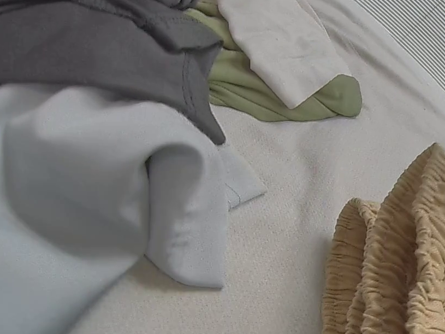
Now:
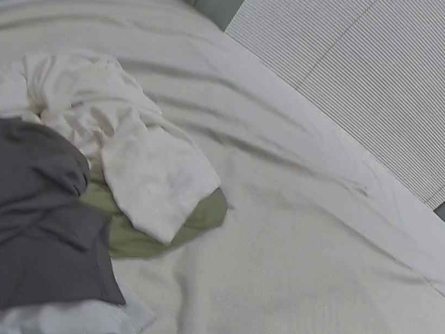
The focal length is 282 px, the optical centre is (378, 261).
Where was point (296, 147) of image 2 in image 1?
[414, 84]
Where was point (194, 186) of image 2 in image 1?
[330, 60]
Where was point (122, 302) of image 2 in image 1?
[216, 136]
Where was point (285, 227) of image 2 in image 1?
[421, 149]
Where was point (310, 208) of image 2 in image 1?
[440, 142]
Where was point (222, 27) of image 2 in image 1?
out of view
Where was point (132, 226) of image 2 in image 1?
[249, 66]
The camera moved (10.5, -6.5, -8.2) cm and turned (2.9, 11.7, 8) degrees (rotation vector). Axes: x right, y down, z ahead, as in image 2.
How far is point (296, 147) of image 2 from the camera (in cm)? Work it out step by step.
Same point in image 1: (414, 84)
Lens distortion: too large to triangulate
Depth by eye ≈ 59.9 cm
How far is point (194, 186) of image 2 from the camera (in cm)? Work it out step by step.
Same point in image 1: (330, 60)
Lens distortion: too large to triangulate
Depth by eye ≈ 28.3 cm
